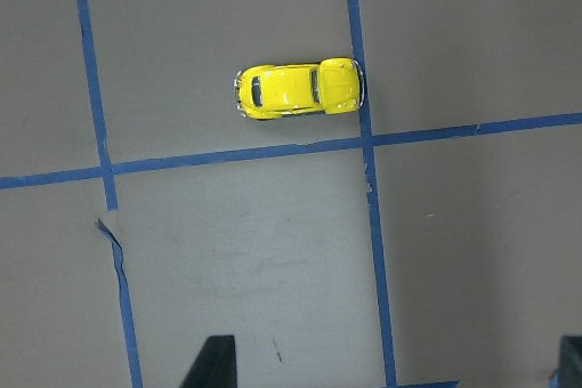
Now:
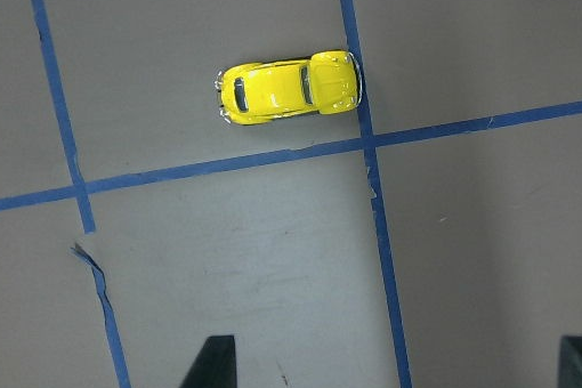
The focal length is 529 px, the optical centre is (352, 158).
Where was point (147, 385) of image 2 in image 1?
[153, 354]
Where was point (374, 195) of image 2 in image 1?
[370, 190]
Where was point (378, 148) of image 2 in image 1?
[375, 147]
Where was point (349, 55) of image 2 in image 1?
[354, 63]
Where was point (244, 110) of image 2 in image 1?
[259, 105]
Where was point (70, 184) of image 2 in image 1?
[98, 165]
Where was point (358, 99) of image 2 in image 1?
[360, 102]
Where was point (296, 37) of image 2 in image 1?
[308, 44]
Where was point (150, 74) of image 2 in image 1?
[176, 71]
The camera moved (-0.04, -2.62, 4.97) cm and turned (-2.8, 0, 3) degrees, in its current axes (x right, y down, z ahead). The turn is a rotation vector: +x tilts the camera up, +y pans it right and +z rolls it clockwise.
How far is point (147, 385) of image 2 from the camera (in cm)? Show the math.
Same point in image 1: (153, 354)
Lens distortion: small
Without the rotation = (153, 354) rotated by (2.8, 0, -3) degrees = (166, 335)
Parallax in y = 335 − 385 = -50 px
Pixels from centre = 335 − 158 = 177 px
Depth = (focal length × move down − pixels from centre × move ahead) / parallax = (529 × (-2.62) − 177 × 4.97) / (-50) = (-1385.98 − 879.69) / (-50) = -2265.67 / (-50) = 45.3 cm
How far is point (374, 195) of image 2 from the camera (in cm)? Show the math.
Same point in image 1: (370, 190)
Lens distortion: small
Without the rotation = (370, 190) rotated by (2.8, 0, -3) degrees = (371, 163)
Parallax in y = 163 − 195 = -32 px
Pixels from centre = 163 − 158 = 5 px
Depth = (focal length × move down − pixels from centre × move ahead) / parallax = (529 × (-2.62) − 5 × 4.97) / (-32) = (-1385.98 − 24.85) / (-32) = -1410.83 / (-32) = 44.1 cm
